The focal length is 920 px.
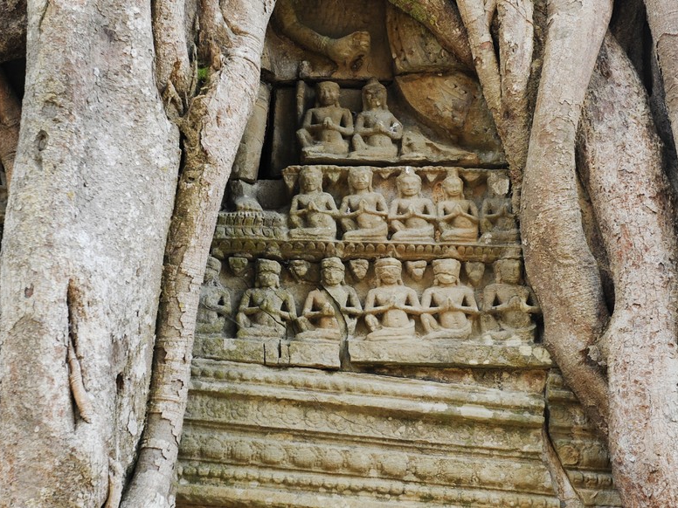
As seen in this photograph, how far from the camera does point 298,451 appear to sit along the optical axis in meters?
3.79

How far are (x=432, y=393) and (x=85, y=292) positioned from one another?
153 centimetres

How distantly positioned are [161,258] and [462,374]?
1397mm

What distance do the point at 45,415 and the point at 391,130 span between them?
236 cm

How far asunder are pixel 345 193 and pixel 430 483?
4.84 feet

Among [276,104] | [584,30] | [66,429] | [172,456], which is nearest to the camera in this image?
[66,429]

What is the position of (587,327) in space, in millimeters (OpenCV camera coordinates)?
(1031, 306, 3816)

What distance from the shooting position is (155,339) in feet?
11.6

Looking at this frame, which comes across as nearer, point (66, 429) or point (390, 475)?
point (66, 429)

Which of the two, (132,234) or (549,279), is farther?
(549,279)

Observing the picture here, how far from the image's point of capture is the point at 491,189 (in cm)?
443

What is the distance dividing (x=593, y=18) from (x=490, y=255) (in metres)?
1.16

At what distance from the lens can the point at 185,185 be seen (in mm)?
3723

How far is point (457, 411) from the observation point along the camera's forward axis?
383 cm

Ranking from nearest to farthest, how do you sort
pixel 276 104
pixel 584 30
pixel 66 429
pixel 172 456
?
pixel 66 429, pixel 172 456, pixel 584 30, pixel 276 104

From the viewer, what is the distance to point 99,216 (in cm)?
324

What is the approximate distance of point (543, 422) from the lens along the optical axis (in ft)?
12.6

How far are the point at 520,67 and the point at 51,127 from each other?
2128 mm

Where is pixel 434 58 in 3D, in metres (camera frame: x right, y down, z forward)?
(0.48, -0.99, 4.66)

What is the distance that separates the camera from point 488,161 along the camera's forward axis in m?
4.51

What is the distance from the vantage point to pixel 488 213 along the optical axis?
14.2 ft

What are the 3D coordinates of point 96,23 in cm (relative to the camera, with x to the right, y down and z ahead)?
(-91, -87, 347)

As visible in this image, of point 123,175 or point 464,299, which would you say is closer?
point 123,175
